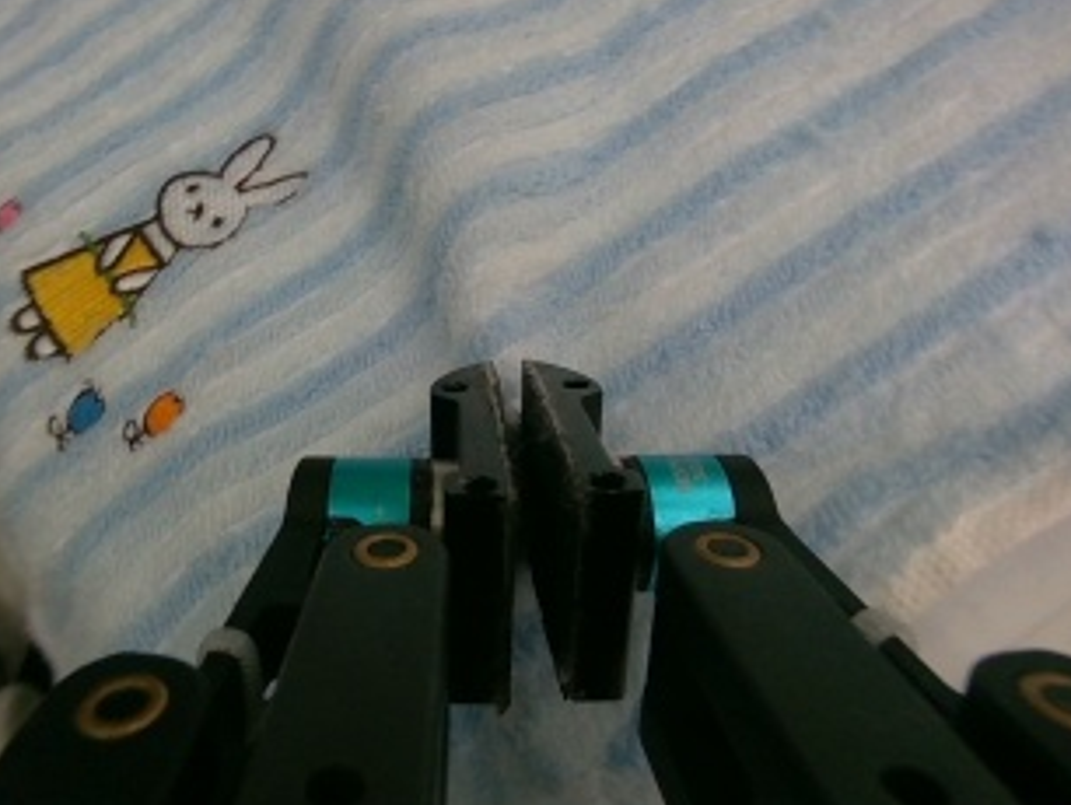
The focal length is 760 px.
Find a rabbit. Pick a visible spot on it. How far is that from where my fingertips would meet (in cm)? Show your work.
Where the fingertips would meet: at (490, 446), depth ≈ 11.2 cm
Rabbit: at (89, 285), depth ≈ 17.5 cm
Ahead = object depth - fingertip depth = 17.5 - 11.2 = 6.3 cm
Right of the fingertips ≈ -8.7 cm
Down from the fingertips ≈ -3.3 cm
Straight-line distance = √(ahead² + right² + down²) = √(6.3² + (-8.7)² + (-3.3)²) = 11.2 cm
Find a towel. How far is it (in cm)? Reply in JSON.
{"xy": [253, 201], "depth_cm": 17.3}
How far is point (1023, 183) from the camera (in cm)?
14.3
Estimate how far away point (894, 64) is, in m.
0.155
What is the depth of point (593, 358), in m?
0.145
